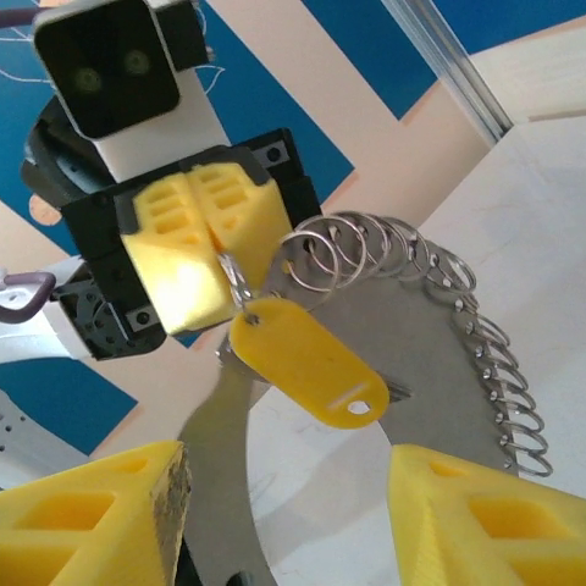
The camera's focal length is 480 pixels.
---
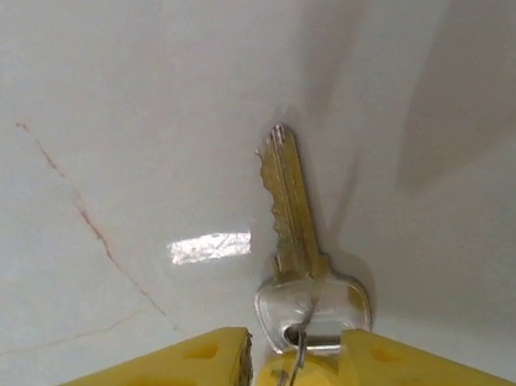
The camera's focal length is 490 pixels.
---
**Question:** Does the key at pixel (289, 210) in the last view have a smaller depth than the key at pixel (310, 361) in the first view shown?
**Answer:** yes

